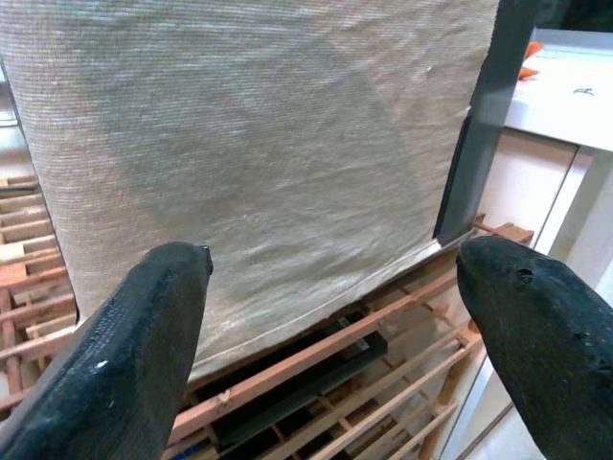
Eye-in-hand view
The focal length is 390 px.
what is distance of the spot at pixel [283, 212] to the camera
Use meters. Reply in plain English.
The scene depth at the spot at pixel [283, 212] is 0.244m.
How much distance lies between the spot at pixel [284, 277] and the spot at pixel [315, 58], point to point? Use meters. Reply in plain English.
A string stretched from the spot at pixel [284, 277] to the spot at pixel [315, 58] would measure 0.142m.
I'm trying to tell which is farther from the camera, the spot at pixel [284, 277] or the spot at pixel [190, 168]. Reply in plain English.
Of the two, the spot at pixel [284, 277] and the spot at pixel [190, 168], the farther is the spot at pixel [284, 277].
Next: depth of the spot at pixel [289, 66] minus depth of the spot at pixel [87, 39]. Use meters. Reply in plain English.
In this image, the spot at pixel [289, 66] is behind the spot at pixel [87, 39] by roughly 0.056m.
